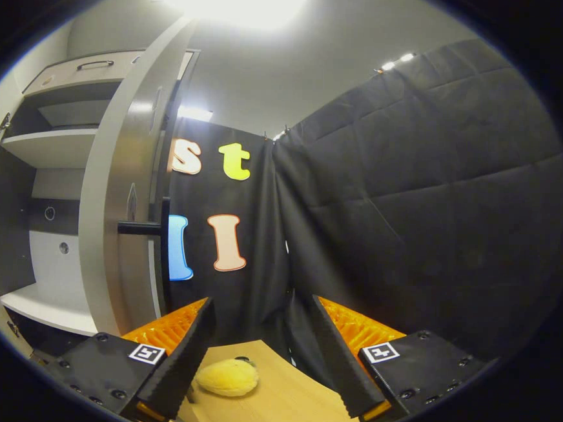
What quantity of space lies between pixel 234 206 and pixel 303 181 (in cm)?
37.5

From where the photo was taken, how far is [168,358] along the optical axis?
0.059 m

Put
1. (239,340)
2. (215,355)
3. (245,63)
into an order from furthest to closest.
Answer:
(245,63), (239,340), (215,355)

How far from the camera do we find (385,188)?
66.2 centimetres

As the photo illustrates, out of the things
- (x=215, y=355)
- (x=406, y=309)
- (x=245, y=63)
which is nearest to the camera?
(x=406, y=309)

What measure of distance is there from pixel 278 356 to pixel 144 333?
882mm

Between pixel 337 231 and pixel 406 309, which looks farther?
pixel 337 231

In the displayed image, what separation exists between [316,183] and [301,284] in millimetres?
574

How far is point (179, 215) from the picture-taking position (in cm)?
80.8

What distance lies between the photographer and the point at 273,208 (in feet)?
3.707

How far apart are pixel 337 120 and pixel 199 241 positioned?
0.874m

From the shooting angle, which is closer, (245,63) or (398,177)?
(398,177)

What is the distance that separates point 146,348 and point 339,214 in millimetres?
837

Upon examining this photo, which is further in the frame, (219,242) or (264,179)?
(264,179)

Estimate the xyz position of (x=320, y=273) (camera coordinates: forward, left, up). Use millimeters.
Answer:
(912, -187, -332)

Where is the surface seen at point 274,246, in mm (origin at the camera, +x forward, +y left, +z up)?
(1067, 37, -213)

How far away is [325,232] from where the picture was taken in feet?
2.989

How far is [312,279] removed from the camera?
0.936 meters

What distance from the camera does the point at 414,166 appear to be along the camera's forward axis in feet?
1.834

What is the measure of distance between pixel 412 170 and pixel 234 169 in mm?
848

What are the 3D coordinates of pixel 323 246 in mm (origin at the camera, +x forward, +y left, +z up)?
(933, -199, -188)

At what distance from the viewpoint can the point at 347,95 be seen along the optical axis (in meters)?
0.764

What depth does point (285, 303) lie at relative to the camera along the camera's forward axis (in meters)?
1.014
